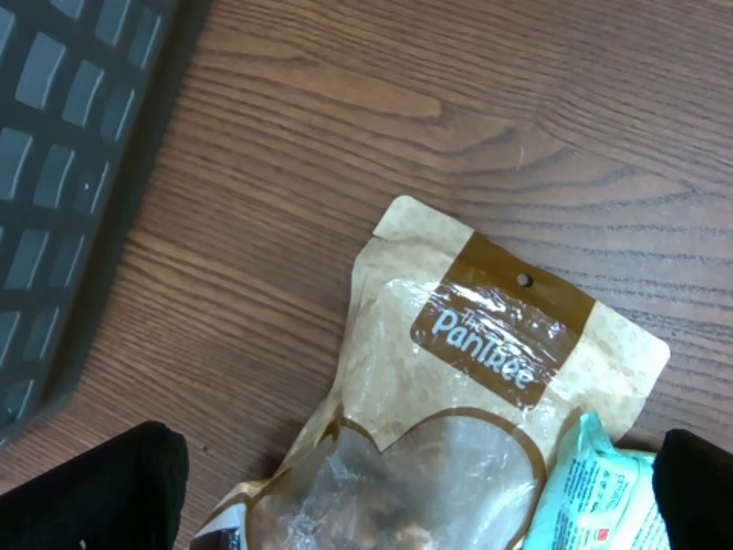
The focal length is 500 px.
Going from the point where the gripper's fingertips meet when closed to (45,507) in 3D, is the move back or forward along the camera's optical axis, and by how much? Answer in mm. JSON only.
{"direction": "back", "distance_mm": 27}

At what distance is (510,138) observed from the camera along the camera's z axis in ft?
0.810

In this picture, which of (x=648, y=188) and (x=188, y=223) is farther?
(x=188, y=223)

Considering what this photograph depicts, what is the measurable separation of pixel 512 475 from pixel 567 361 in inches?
2.33

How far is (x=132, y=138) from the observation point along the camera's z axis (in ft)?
0.838

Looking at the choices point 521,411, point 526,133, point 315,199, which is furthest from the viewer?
point 315,199

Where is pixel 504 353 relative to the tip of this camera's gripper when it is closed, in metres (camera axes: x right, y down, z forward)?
(0.056, 0.003, 0.132)

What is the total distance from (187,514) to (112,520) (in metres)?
0.225

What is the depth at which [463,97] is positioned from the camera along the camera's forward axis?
0.253m

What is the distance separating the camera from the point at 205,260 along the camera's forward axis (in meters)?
0.282

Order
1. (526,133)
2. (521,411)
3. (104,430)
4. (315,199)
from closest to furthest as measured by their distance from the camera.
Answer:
1. (521,411)
2. (526,133)
3. (315,199)
4. (104,430)

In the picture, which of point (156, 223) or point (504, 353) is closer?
point (504, 353)

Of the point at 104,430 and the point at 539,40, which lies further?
the point at 104,430

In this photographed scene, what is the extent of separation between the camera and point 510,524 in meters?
0.224

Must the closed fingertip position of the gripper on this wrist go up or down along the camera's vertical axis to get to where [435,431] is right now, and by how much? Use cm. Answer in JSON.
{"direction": "down", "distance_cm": 3.9}

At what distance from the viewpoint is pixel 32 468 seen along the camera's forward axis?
11.88 inches

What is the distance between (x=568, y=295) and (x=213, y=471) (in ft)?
0.687

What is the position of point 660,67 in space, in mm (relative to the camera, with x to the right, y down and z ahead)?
(146, -103, 232)

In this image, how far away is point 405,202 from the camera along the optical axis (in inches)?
10.00

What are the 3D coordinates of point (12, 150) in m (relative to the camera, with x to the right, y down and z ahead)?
(-0.127, -0.045, 0.192)

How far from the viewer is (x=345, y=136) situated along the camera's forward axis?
0.874ft

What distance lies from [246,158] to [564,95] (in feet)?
0.561

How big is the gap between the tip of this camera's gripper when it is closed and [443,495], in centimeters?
15.1

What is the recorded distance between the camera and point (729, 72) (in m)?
0.224

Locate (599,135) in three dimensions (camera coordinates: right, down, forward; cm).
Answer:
(11.6, -7.0, 23.7)

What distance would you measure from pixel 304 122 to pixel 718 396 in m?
0.251

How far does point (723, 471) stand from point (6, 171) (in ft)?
0.758
